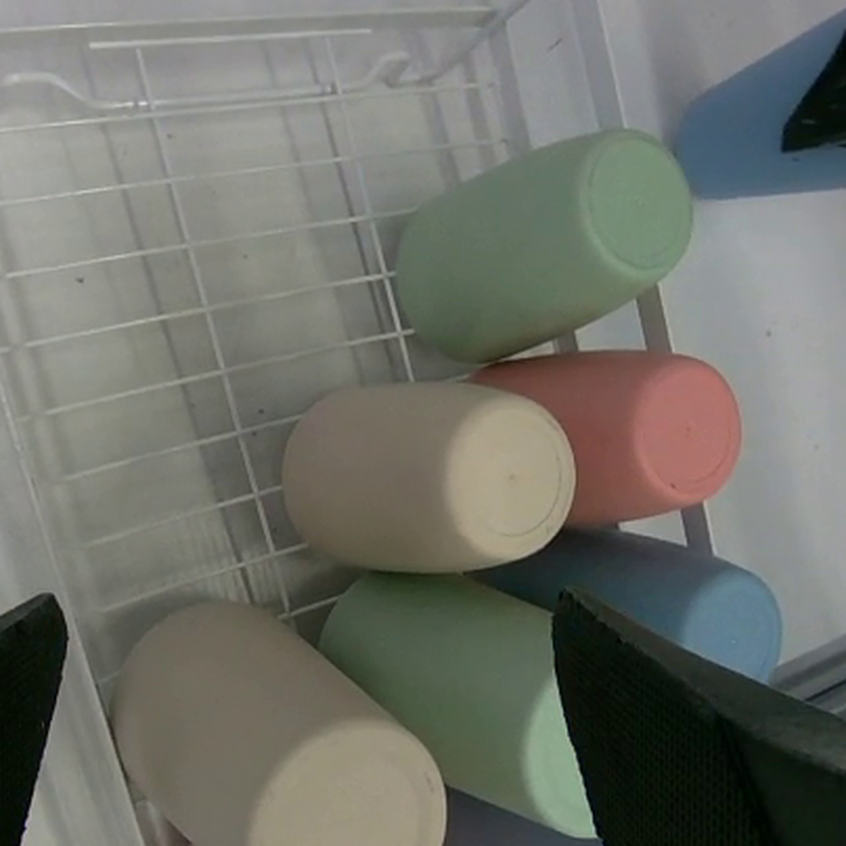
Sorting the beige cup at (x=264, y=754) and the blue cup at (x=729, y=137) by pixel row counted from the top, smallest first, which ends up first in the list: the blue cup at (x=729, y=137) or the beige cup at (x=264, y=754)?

the blue cup

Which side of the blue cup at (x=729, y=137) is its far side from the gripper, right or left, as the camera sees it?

right

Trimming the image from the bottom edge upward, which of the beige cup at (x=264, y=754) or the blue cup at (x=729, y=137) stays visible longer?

the blue cup

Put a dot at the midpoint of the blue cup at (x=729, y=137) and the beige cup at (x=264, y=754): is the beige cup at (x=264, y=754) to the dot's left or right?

left

